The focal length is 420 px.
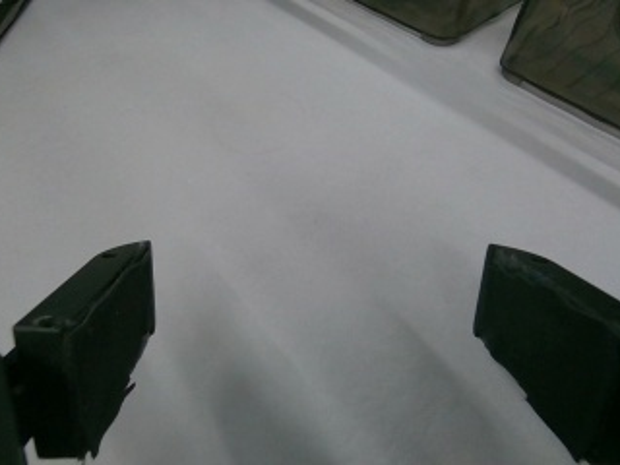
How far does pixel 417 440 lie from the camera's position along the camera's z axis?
10.4 cm

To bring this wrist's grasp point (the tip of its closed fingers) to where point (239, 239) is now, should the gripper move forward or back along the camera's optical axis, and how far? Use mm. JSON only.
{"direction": "forward", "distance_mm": 27}

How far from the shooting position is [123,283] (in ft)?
0.242

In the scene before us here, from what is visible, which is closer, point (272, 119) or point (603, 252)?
point (603, 252)

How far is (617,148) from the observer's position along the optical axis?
160 millimetres

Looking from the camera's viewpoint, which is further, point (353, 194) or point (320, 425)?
point (353, 194)

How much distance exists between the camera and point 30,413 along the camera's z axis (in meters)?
0.058

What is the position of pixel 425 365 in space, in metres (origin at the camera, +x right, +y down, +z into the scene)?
(0.030, 0.035, 0.115)

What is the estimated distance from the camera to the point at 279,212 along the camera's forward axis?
0.146 meters

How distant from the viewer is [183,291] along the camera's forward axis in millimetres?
128

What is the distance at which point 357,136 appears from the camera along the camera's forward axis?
16.7cm

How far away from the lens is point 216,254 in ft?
0.446

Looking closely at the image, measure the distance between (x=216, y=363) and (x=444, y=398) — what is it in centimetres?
6.1

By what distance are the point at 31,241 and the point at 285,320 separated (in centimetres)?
9.6

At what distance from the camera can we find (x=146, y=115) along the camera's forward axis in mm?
178

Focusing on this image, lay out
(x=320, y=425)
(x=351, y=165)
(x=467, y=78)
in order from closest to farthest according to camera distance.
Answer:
(x=320, y=425), (x=351, y=165), (x=467, y=78)

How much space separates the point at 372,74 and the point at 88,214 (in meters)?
0.132

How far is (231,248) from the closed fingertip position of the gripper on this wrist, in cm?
3.5

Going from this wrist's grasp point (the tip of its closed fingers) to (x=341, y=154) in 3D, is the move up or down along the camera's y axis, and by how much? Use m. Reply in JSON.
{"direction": "up", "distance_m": 0.036}

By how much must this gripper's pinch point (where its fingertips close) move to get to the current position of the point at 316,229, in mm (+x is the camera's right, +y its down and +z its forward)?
(3, -8, 28)

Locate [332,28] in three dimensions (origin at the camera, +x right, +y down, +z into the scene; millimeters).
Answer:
(11, -102, 212)

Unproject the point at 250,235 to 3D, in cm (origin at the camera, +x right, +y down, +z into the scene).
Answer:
(-2.0, 0.1, 14.0)

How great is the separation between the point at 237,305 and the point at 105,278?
0.186 ft

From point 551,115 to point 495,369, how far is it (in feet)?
0.356

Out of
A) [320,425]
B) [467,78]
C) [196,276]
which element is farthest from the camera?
[467,78]

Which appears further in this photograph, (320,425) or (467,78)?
(467,78)

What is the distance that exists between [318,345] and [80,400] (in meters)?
0.069
